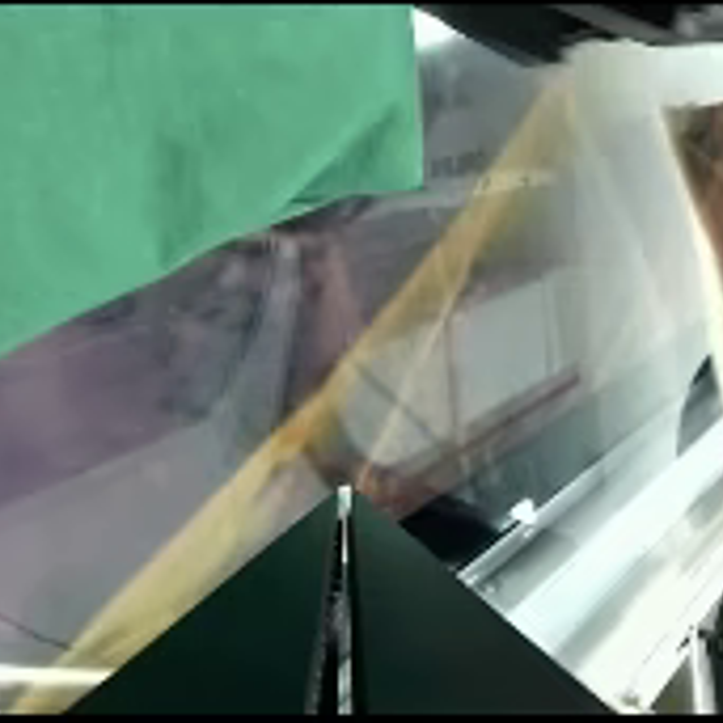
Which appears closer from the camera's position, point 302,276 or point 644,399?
point 302,276

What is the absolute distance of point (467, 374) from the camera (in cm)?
46.2

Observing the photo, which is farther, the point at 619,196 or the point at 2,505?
the point at 619,196

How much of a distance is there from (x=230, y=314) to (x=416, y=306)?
108mm

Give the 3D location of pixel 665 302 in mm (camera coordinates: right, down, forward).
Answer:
(189, -37, 637)

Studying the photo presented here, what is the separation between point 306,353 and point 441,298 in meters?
0.090

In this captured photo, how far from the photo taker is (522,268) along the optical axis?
0.496m

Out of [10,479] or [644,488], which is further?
[644,488]

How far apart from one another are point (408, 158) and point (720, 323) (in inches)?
16.86

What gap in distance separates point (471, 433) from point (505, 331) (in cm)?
5.3

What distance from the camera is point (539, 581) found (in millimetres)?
526

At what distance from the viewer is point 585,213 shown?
544 millimetres

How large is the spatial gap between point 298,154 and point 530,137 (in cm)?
20.6

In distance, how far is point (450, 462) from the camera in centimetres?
45.6

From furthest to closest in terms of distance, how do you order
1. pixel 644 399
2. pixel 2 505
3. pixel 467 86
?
pixel 644 399
pixel 467 86
pixel 2 505

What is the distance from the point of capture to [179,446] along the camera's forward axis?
0.331 meters

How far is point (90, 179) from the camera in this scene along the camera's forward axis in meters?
0.279

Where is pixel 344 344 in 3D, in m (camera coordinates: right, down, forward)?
(-0.007, -0.007, 0.393)

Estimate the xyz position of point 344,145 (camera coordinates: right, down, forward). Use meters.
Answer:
(-0.006, -0.071, 0.337)

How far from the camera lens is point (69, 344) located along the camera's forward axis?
0.969ft

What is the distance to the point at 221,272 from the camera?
341 millimetres

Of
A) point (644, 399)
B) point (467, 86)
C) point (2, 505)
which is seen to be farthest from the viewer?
point (644, 399)

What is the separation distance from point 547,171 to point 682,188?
0.582 feet
